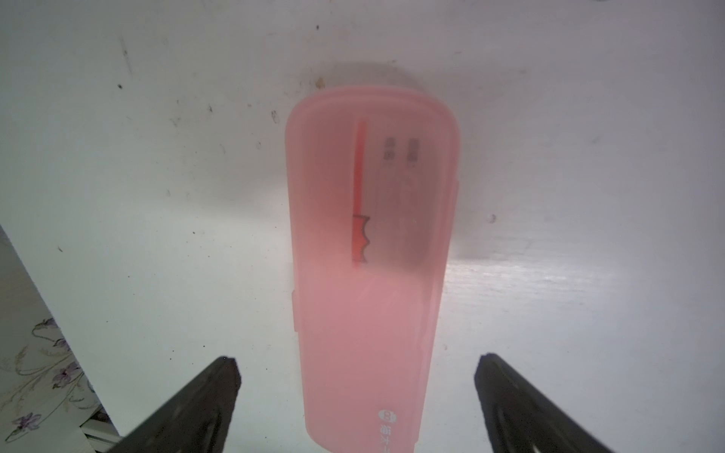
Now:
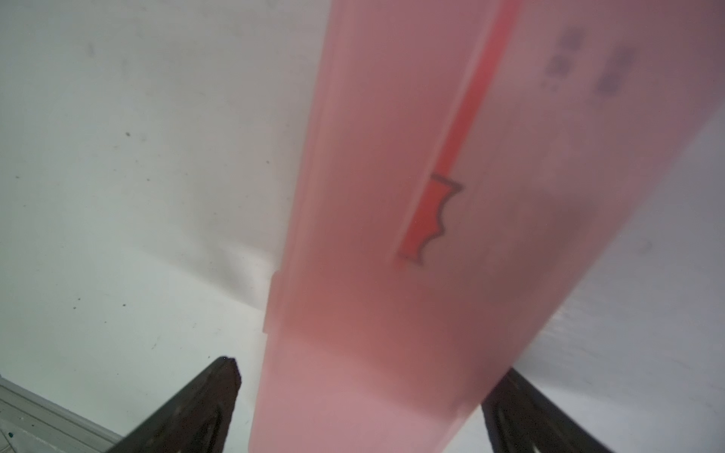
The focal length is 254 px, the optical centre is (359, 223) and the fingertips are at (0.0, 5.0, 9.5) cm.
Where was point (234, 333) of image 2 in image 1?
[279, 344]
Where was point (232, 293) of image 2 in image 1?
[272, 316]
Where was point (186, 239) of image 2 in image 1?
[238, 288]
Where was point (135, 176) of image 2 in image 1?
[201, 255]
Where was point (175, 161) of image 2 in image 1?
[223, 241]
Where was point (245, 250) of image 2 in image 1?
[274, 284]
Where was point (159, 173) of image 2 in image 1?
[215, 250]
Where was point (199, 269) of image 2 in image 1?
[249, 305]
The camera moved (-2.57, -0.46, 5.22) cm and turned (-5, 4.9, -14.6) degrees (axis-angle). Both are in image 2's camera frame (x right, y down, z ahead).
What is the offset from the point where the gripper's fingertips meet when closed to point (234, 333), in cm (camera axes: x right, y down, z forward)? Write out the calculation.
In image 1: (279, 344)
Lens distortion: small, but non-square pixels can throw off triangulation
Estimated depth: about 12.2 cm
Right of the camera: about -6.0 cm
Down from the camera: about 5.0 cm
From the fingertips = (right, down, depth) - fingertips = (-6.0, 5.0, 12.2) - (0.0, 5.0, 9.5) = (-6.0, 0.0, 2.7) cm
Between the fingers? no
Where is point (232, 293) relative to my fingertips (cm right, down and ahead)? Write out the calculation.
In image 1: (272, 316)
Lens distortion: small, but non-square pixels can throw off triangulation
Estimated depth: about 11.2 cm
Right of the camera: about -5.6 cm
Down from the camera: about 2.9 cm
From the fingertips = (right, down, depth) - fingertips = (-5.6, 2.9, 11.2) - (0.0, 5.0, 9.5) = (-5.6, -2.1, 1.7) cm
Between the fingers? no
